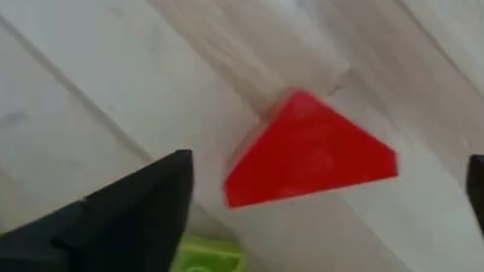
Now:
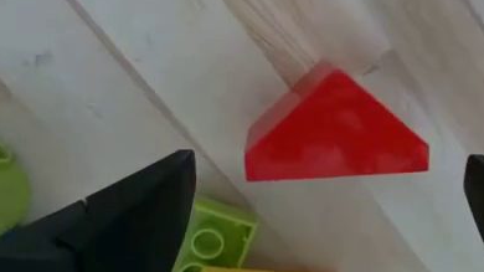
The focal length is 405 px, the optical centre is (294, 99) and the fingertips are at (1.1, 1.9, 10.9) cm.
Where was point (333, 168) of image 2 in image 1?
[309, 184]
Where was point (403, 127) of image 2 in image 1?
[372, 138]
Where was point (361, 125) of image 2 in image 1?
[331, 141]
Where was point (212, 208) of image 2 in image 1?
[198, 244]
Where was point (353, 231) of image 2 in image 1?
[338, 248]
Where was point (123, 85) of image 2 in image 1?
[97, 133]
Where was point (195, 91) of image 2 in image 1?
[168, 130]
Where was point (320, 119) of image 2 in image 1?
[291, 140]
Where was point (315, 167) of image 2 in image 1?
[292, 185]
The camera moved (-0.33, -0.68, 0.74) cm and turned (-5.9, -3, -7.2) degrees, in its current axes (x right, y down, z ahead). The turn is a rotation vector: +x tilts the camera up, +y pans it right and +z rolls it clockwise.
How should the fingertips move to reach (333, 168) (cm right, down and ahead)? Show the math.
Same point in image 1: (309, 184)
Lens distortion: small
With the camera's turn undone = (309, 184) rotated by (5.9, 3, 7.2) degrees = (322, 144)
Shift in y = 144 − 168 = -24 px
Pixels from centre = 144 − 99 = 45 px
Depth = (focal length × move down − pixels from centre × move ahead) ÷ shift = (405 × (-0.68) − 45 × 0.74) ÷ (-24) = (-275.4 − 33.3) ÷ (-24) = -308.7 ÷ (-24) = 12.9 cm
Right of the camera = (x − centre x) × depth ÷ focal length = (333 − 294) × 12.9 ÷ 405 = 1.2 cm
Down from the camera = (y − centre y) × depth ÷ focal length = (168 − 99) × 12.9 ÷ 405 = 2.2 cm
From the fingertips = (right, down, depth) − fingertips = (1.2, 2.2, 12.9) − (1.1, 1.9, 10.9) = (0.1, 0.3, 2.0) cm
Is that point where the fingertips would close? no
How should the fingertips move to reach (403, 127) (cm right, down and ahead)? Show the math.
Same point in image 1: (372, 138)
Lens distortion: small
With the camera's turn undone = (372, 138) rotated by (5.9, 3, 7.2) degrees = (391, 107)
Shift in y = 107 − 127 = -20 px
Pixels from centre = 107 − 99 = 8 px
Depth = (focal length × move down − pixels from centre × move ahead) ÷ shift = (405 × (-0.68) − 8 × 0.74) ÷ (-20) = (-275.4 − 5.92) ÷ (-20) = -281.32 ÷ (-20) = 14.1 cm
Right of the camera = (x − centre x) × depth ÷ focal length = (403 − 294) × 14.1 ÷ 405 = 3.8 cm
Down from the camera = (y − centre y) × depth ÷ focal length = (127 − 99) × 14.1 ÷ 405 = 1.0 cm
From the fingertips = (right, down, depth) − fingertips = (3.8, 1.0, 14.1) − (1.1, 1.9, 10.9) = (2.7, -0.9, 3.2) cm
Is that point where the fingertips would close? no
